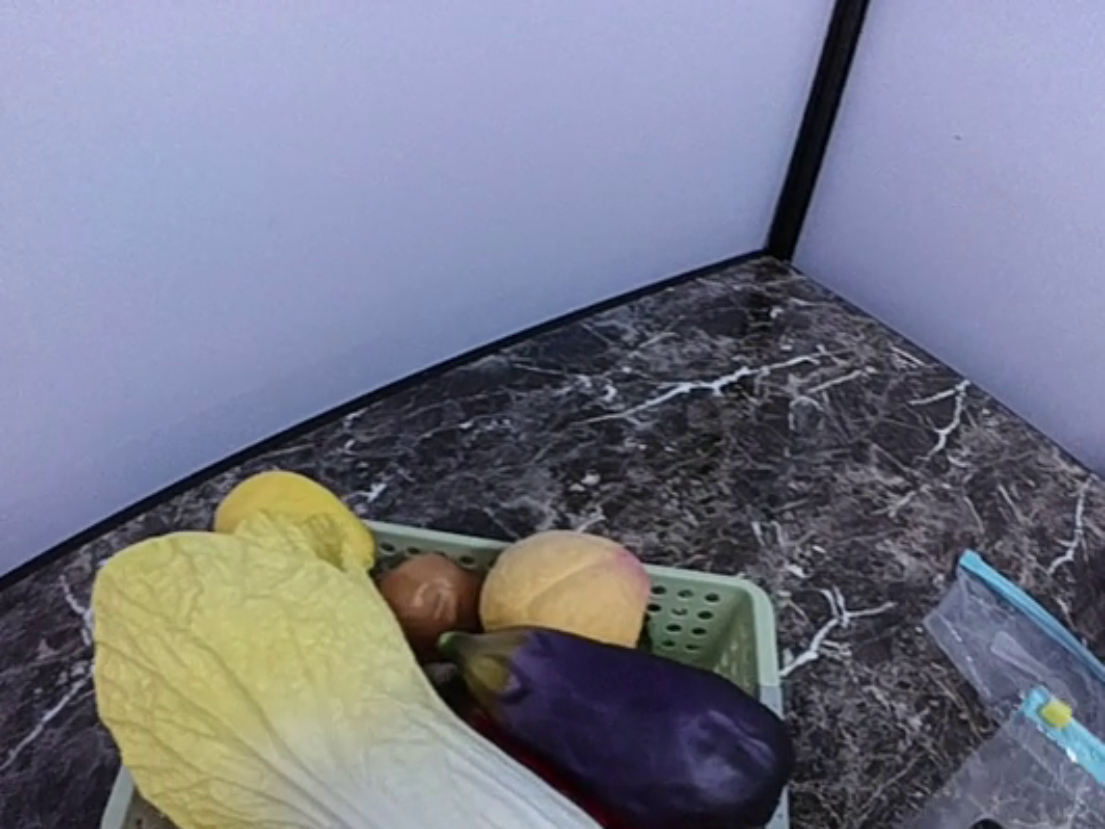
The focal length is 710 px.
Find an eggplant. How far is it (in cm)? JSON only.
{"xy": [682, 757], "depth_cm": 25.0}
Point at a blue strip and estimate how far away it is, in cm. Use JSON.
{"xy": [973, 562], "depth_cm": 52.1}
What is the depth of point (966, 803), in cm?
38.6
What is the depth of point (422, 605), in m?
0.32
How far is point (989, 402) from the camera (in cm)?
70.9
